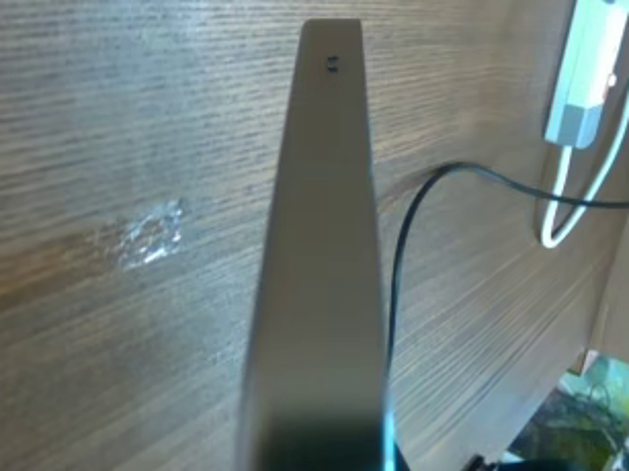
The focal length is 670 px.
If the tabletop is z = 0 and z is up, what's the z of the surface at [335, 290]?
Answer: 113 mm
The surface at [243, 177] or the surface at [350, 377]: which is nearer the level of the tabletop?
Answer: The surface at [243, 177]
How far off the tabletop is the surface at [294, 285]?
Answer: 109 mm
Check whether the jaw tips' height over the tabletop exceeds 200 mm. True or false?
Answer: False
